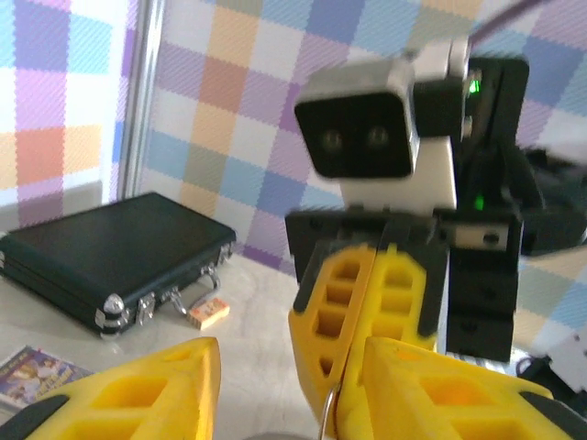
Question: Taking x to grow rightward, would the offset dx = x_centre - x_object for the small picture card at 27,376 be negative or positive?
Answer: Positive.

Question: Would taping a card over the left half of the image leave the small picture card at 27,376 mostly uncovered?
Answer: No.

